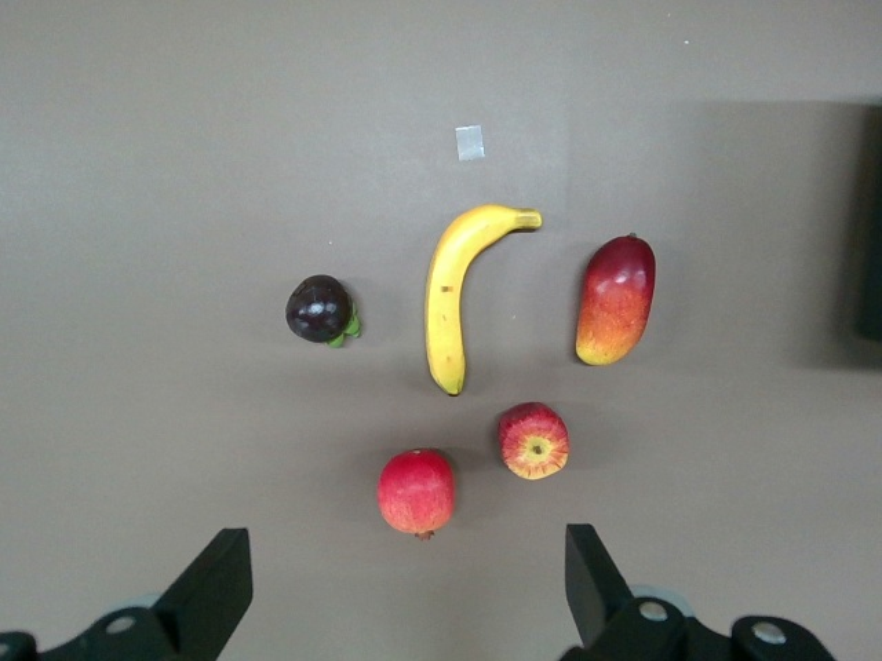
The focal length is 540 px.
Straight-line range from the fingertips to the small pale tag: 42 cm.
